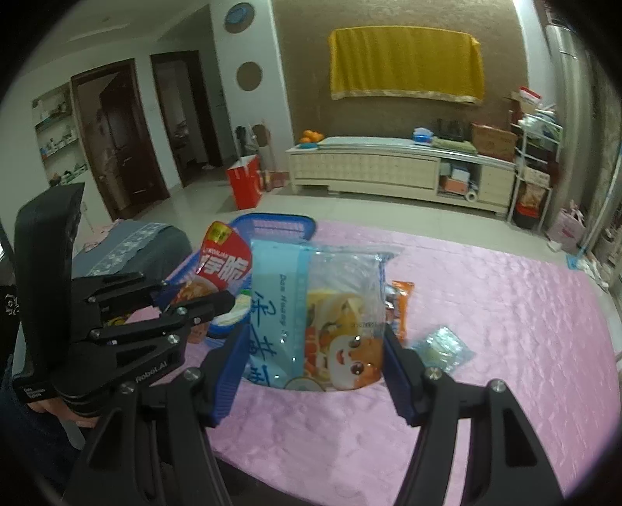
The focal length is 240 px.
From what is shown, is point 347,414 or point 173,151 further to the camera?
point 173,151

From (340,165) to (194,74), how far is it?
9.841 ft

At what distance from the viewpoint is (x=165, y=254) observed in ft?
2.534

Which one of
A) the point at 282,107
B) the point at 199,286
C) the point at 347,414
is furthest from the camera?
the point at 282,107

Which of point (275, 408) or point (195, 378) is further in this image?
point (275, 408)

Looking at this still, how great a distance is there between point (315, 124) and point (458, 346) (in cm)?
205.5

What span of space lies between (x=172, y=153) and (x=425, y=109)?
9.674ft

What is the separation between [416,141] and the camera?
53.87 inches

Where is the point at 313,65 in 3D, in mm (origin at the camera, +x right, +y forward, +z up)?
(18, 1447, 1621)

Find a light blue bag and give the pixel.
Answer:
(311, 311)

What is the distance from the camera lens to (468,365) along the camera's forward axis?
28.0 cm

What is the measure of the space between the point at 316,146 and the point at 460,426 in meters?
1.814

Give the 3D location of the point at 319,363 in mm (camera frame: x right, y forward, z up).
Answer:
(4, 102, -45)

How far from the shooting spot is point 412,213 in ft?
4.819

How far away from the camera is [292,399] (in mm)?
294

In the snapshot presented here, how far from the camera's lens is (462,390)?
0.220 ft

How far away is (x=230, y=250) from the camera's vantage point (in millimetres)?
166

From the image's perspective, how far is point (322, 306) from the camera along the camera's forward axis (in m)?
0.108
